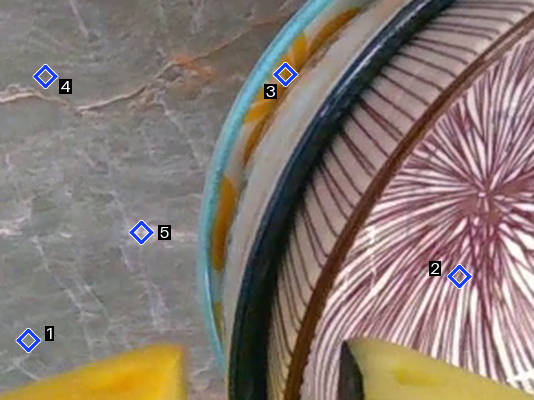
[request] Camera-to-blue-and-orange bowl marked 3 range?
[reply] About 109 mm.
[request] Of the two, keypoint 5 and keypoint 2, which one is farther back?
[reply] Keypoint 5.
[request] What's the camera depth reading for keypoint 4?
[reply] About 159 mm.
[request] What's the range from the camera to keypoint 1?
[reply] About 186 mm.
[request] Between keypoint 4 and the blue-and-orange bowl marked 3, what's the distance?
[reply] About 73 mm.
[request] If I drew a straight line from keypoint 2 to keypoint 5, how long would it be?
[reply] About 75 mm.
